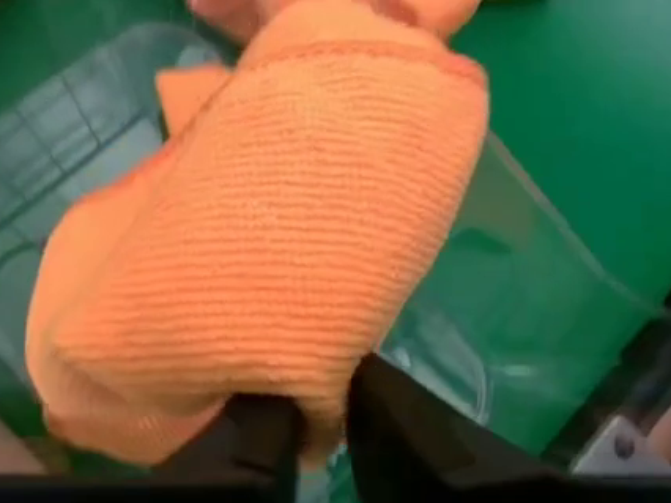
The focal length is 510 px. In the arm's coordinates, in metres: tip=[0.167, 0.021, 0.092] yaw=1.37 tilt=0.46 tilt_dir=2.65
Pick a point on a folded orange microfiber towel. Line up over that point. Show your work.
Folded orange microfiber towel: pixel (262, 237)
Spot straight below the gripper: (322, 371)
Error right in the image ≈ -0.015 m
Error up in the image ≈ 0.025 m
Image right, in the arm's axes = (cos(yaw), sin(yaw)) = (cos(1.37), sin(1.37)) = (0.199, 0.980)
Image up, in the arm's axes = (-sin(yaw), cos(yaw)) = (-0.980, 0.199)
Move = error right × image right + error up × image up = -0.015 × (0.199, 0.980) + 0.025 × (-0.980, 0.199) = (-0.027, -0.010) m
New position = tip + move = (0.167, 0.021) + (-0.027, -0.010) = (0.140, 0.011) m
Distance to move = √((-0.027)² + (-0.010)²) = 0.029 m
Already lined up (within 0.02 m)? 0.029 ≥ 0.02, so no
